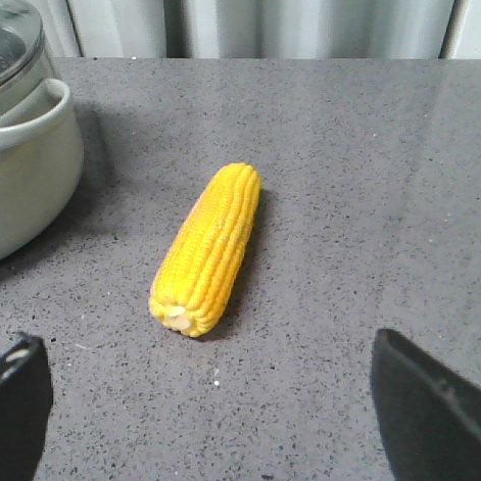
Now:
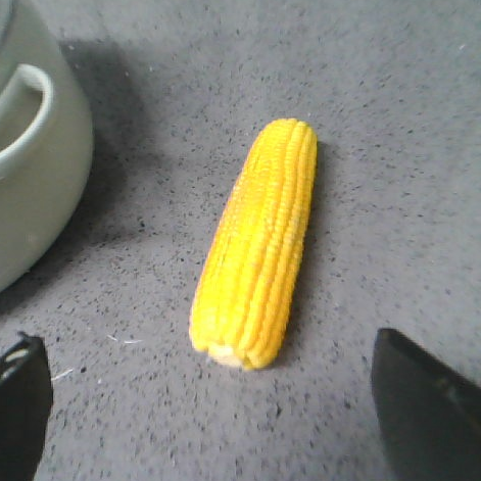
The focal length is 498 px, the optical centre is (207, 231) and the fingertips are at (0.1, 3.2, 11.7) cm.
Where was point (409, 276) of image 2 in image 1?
[326, 281]
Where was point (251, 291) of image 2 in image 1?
[202, 266]
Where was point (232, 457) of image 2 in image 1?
[175, 403]
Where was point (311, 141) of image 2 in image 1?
[256, 179]
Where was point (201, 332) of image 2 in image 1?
[159, 296]
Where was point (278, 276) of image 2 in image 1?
[223, 260]
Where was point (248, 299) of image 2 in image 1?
[199, 271]
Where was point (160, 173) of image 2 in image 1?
[134, 203]
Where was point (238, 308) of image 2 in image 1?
[190, 276]
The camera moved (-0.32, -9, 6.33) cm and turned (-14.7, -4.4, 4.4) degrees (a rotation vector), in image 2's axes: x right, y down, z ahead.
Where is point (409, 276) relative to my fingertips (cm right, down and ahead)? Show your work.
Same point in image 1: (326, 281)
Lens distortion: small
Without the rotation = (326, 281) rotated by (14.7, 4.4, -4.4) degrees = (367, 141)
Shift in y = 141 − 276 = -135 px
Pixels from centre = 141 − 231 = -90 px
Depth = (focal length × move down − pixels from centre × move ahead) / shift = (498 × (-9) − (-90) × 6.33) / (-135) = (-4482 − (-569.7)) / (-135) = -3912.3 / (-135) = 29.0 cm
Right of the camera ≈ 11.6 cm
Down from the camera ≈ 2.6 cm
Offset = (right, down, depth) − fingertips = (11.6, 2.6, 29.0) − (0.1, 3.2, 11.7) = (11.5, -0.6, 17.3) cm
Would the fingertips close on that exact spot? no
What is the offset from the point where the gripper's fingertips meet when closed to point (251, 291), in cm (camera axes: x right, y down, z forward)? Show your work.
Same point in image 1: (202, 266)
Lens distortion: small
Without the rotation = (202, 266) rotated by (14.7, 4.4, -4.4) degrees = (238, 136)
Shift in y = 136 − 291 = -155 px
Pixels from centre = 136 − 231 = -95 px
Depth = (focal length × move down − pixels from centre × move ahead) / shift = (498 × (-9) − (-95) × 6.33) / (-155) = (-4482 − (-601.35)) / (-155) = -3880.65 / (-155) = 25.0 cm
Right of the camera = (x − centre x) × depth / focal length = (251 − 207) × 25.0 / 498 = 2.2 cm
Down from the camera = (y − centre y) × depth / focal length = (291 − 231) × 25.0 / 498 = 3.0 cm
Offset = (right, down, depth) − fingertips = (2.2, 3.0, 25.0) − (0.1, 3.2, 11.7) = (2.1, -0.2, 13.3) cm
Would the fingertips close on that exact spot? no
